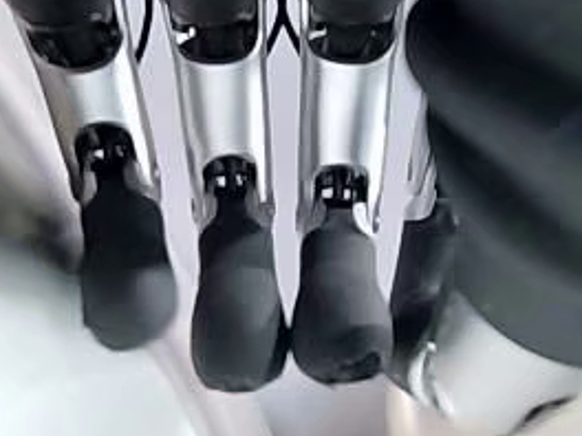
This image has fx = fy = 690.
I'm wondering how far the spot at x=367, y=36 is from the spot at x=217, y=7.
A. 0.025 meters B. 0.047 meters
A. 0.025 meters
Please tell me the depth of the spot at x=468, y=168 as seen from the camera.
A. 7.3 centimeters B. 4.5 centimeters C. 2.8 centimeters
A. 7.3 centimeters
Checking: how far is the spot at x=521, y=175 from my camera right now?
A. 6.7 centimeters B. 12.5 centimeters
A. 6.7 centimeters
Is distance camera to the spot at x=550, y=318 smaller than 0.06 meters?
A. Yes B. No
B. No
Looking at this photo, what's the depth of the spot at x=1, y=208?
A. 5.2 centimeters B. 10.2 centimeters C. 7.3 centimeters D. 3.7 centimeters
B. 10.2 centimeters
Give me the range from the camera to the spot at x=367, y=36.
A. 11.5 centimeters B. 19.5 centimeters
A. 11.5 centimeters
